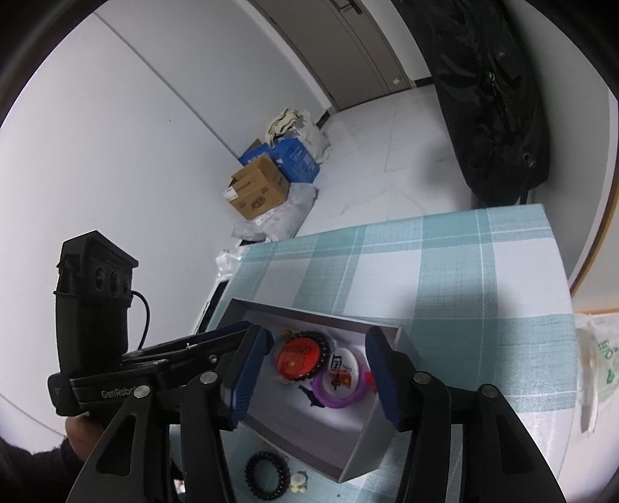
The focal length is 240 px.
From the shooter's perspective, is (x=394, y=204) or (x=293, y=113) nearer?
(x=394, y=204)

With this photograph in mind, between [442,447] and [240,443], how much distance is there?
23.0 cm

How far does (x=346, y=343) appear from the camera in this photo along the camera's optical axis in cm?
18.8

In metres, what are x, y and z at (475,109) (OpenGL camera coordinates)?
(0.209, 0.209, -0.208)

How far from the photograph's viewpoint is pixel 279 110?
5.045 feet

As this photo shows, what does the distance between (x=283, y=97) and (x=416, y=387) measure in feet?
6.877

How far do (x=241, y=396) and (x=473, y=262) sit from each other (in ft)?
0.660

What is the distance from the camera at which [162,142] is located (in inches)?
33.91

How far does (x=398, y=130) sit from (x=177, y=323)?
162.0 centimetres

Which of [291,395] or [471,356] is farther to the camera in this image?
[291,395]

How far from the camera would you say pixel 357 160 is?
1.259m

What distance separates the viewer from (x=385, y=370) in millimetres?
82

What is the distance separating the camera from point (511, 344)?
12.2 centimetres

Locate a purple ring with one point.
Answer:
[341,402]

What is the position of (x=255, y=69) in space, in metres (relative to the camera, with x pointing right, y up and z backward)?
(-0.465, 1.516, -1.309)

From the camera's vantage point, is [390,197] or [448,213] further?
[390,197]

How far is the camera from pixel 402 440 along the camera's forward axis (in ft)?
0.423

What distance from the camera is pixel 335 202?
3.679 feet
